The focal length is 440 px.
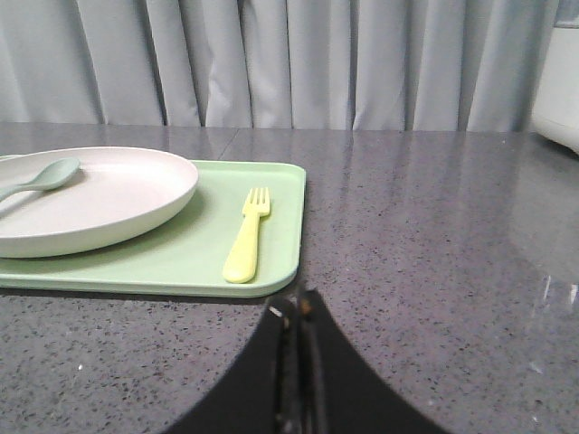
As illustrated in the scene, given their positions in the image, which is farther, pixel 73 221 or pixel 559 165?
pixel 559 165

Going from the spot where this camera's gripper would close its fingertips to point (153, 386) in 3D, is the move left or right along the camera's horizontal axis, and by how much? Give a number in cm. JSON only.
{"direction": "left", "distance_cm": 7.0}

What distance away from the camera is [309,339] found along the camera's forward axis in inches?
3.49

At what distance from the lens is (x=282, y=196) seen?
1.499 ft

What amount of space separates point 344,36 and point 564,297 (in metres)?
0.508

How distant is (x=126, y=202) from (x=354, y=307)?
0.260 metres

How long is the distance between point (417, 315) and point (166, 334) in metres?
0.152

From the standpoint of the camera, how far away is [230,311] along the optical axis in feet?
0.920

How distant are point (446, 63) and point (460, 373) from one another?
1.874 ft

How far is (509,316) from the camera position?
0.912ft

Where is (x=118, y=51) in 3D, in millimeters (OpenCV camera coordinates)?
(-269, -248, 720)

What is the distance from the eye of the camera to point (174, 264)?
330 millimetres

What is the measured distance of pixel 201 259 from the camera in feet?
1.110

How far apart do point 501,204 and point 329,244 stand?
198 millimetres

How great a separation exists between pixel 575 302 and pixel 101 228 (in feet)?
1.061

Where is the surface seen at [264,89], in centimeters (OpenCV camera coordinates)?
(-3.7, -19.4, 74.4)

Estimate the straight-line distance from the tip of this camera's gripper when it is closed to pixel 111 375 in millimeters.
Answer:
157

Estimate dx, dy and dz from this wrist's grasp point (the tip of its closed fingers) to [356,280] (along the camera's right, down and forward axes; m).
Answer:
(0.047, 0.021, 0.198)

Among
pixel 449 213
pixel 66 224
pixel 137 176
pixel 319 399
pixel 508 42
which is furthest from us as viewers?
pixel 508 42

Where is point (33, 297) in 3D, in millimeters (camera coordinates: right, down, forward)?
(-166, 60, 295)

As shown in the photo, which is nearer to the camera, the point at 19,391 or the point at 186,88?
the point at 19,391

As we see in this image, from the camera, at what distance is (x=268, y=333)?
0.299 feet

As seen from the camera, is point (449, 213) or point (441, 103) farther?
point (441, 103)

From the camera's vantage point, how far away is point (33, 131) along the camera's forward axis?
71.3 cm

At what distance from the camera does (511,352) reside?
24.9 cm

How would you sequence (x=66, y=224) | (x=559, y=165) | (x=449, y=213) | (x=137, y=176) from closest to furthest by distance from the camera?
(x=66, y=224) < (x=449, y=213) < (x=137, y=176) < (x=559, y=165)

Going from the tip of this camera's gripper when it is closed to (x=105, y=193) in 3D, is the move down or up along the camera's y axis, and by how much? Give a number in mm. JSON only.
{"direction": "up", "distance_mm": 45}
